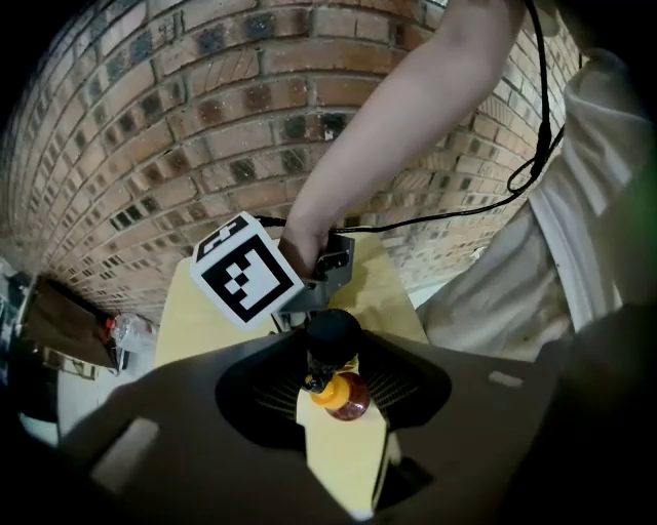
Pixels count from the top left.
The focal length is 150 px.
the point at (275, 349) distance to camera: 0.07 m
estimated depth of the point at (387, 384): 0.06 m
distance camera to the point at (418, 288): 1.14 m
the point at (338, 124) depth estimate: 0.22 m
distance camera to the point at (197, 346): 0.24 m
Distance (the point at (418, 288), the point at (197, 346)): 1.33 m
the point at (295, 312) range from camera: 0.14 m
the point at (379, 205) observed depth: 0.39 m
